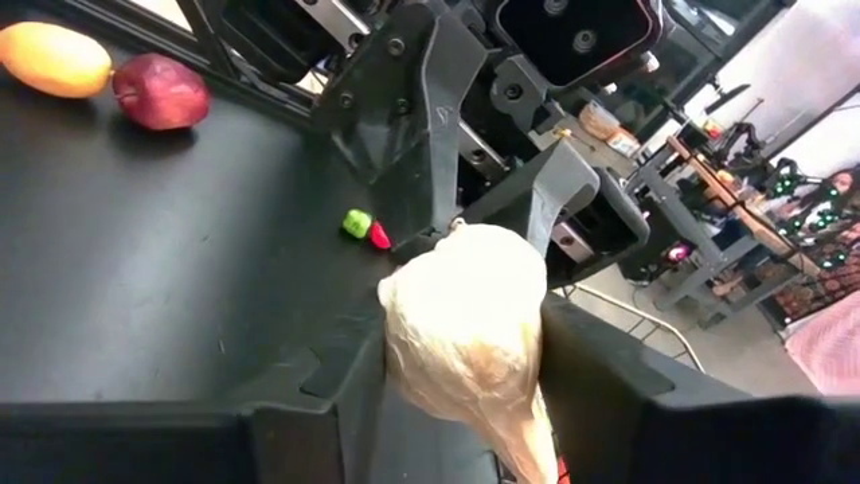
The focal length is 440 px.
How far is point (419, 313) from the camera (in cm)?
9.3
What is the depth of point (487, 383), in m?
0.09
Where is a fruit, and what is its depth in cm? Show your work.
Pixel: (58, 61)
Edge pixels: (43, 90), (63, 27)
Span in the image = sqrt((63 - 43)^2 + (90 - 27)^2) = 66 px
Actual span: about 5.6 cm
Distance from the camera = focal length * actual span / span in the image = 440 * 5.6 / 66 = 37.3 cm
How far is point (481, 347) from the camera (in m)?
0.09
